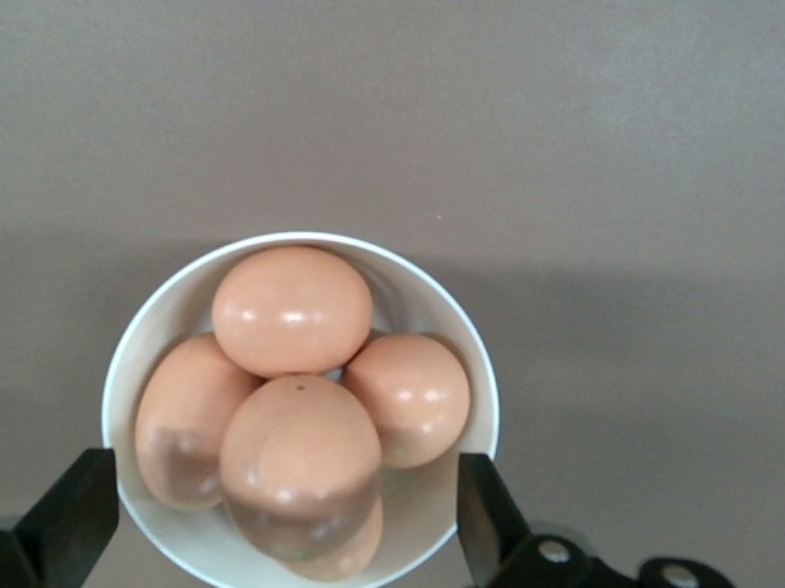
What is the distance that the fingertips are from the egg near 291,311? 43 mm
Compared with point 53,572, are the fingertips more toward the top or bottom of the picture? top
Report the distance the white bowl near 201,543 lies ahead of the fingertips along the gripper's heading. 17 mm
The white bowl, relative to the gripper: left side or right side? left
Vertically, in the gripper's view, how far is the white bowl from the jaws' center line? down 35 mm
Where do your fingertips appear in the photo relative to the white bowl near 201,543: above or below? above
